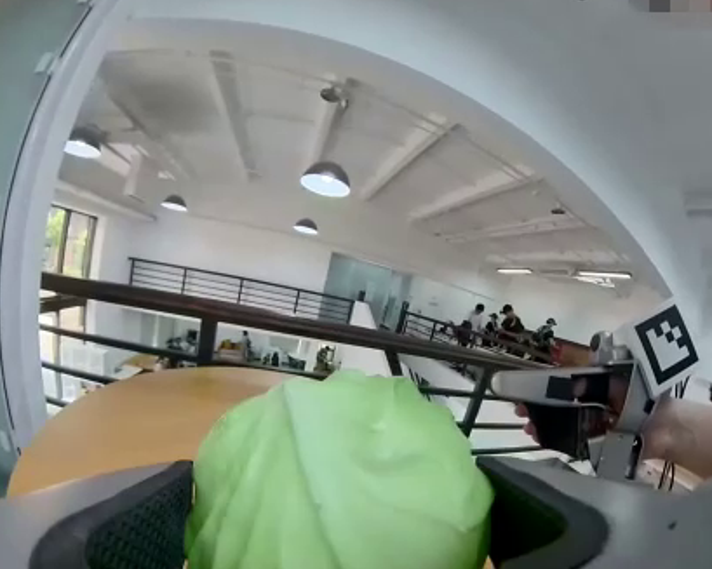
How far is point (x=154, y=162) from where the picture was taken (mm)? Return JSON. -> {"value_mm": 3397}
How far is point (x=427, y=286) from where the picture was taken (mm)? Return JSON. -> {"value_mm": 7376}
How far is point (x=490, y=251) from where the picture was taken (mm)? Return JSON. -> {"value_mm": 7247}
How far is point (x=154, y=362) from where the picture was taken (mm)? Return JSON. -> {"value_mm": 4258}
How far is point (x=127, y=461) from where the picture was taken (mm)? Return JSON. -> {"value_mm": 304}
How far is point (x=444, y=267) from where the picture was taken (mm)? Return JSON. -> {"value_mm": 7561}
